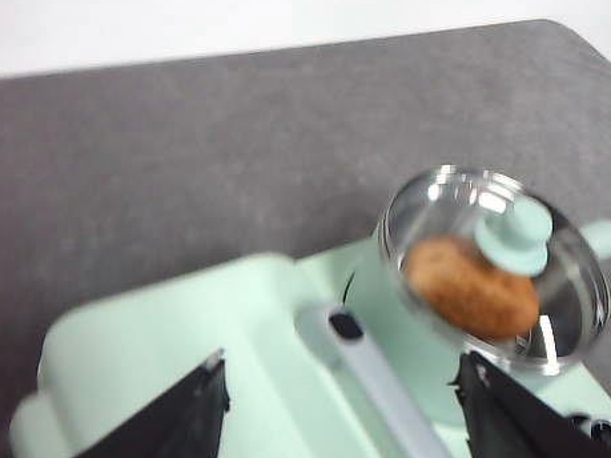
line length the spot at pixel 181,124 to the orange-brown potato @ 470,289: 34.4 centimetres
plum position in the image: Can't see any plum
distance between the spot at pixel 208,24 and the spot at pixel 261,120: 12.1 centimetres
